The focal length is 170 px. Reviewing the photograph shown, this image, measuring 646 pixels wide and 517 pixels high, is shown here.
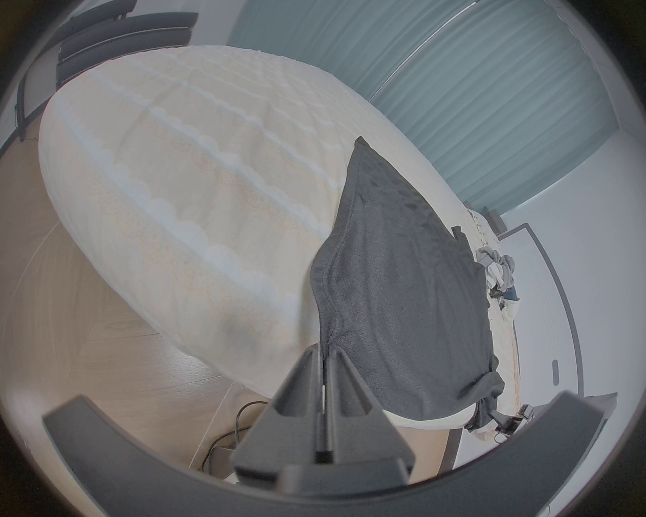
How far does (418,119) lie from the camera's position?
3.558 ft

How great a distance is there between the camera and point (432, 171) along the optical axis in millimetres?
858

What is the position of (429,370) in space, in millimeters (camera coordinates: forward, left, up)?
(162, -124, -129)

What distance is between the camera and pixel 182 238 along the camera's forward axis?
0.09 meters

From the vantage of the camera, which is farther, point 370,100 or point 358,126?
point 370,100

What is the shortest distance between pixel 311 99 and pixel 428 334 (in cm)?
50.0

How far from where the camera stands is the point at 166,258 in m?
0.08

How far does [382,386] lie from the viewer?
12.1cm

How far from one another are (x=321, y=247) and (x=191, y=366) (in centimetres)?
47.5

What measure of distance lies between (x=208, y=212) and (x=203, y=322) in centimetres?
7.3

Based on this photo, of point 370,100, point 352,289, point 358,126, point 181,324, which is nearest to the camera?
point 181,324

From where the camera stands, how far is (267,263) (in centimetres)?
11.8

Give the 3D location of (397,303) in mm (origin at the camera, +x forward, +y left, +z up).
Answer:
(171, -78, -47)

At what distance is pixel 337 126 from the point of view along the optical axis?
0.31 m

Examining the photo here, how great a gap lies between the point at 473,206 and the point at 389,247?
202.4 cm

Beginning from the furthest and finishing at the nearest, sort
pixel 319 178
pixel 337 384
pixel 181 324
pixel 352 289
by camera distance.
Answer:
pixel 319 178 > pixel 352 289 > pixel 181 324 > pixel 337 384

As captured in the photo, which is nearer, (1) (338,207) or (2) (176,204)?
(2) (176,204)

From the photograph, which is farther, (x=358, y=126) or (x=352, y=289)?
(x=358, y=126)

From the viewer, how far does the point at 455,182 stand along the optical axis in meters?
1.34

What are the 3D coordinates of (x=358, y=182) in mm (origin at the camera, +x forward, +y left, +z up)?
(231, -51, 107)

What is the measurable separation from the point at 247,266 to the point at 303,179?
11.3 cm

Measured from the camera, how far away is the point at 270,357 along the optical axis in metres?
0.10

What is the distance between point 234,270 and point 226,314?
0.090ft
